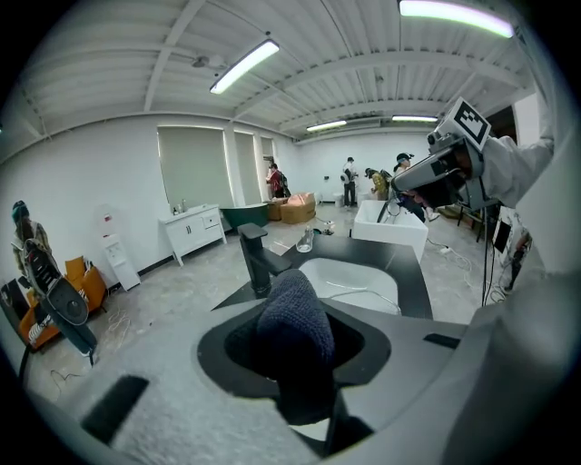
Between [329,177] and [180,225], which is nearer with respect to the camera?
[180,225]

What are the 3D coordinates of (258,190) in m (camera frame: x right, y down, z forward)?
(-0.915, -1.220, 3.887)

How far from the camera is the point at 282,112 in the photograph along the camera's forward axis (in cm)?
282.9

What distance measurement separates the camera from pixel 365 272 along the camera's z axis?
0.411 metres

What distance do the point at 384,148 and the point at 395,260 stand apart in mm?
4711

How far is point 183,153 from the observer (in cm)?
206.5

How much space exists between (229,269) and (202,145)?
2634 mm

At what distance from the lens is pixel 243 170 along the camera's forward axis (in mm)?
3352

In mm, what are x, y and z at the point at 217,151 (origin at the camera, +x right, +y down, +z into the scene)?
(-1651, -1851, 2671)

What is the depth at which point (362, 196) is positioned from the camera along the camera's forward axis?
158.79 inches

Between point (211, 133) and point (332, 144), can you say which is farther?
point (332, 144)

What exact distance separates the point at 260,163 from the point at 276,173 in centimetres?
52.5

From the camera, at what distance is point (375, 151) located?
11.504 feet

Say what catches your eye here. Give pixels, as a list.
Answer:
- dark knit cloth (292,327)

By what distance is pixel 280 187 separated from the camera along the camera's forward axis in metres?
4.047

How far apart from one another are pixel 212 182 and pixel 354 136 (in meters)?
4.375

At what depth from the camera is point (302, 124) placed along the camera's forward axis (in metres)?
3.282

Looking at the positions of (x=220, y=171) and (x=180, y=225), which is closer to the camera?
(x=180, y=225)
